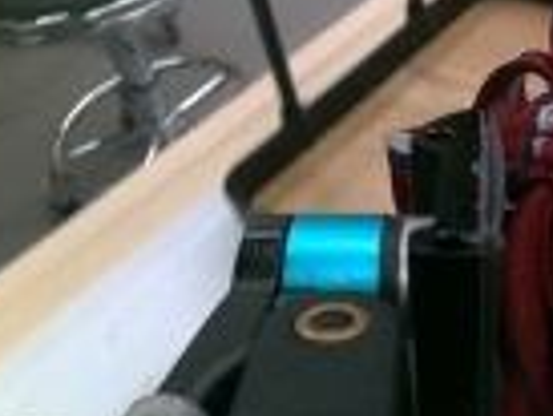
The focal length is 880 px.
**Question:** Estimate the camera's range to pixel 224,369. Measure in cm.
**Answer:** 7.6 cm

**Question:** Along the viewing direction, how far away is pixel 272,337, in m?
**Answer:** 0.071 m

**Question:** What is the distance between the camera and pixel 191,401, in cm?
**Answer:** 7.3 cm

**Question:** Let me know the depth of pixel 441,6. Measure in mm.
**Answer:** 437 mm

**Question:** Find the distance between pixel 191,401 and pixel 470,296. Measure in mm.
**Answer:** 24 mm

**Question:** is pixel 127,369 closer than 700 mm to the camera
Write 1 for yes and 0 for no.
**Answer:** 1

